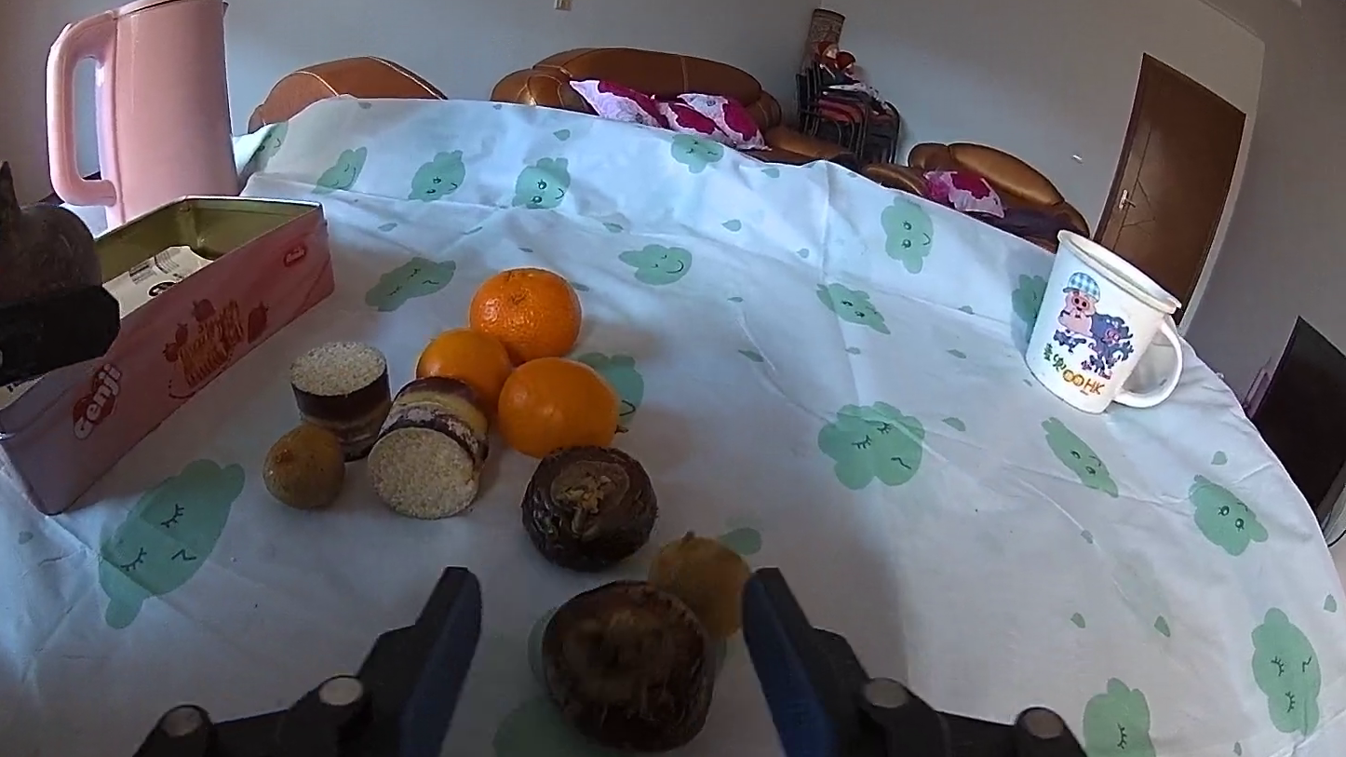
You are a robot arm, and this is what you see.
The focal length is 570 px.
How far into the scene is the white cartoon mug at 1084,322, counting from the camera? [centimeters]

25.8 centimeters

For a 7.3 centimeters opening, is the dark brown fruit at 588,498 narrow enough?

yes

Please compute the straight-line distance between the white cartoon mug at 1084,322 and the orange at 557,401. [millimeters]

327 millimeters

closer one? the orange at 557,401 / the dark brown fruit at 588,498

the dark brown fruit

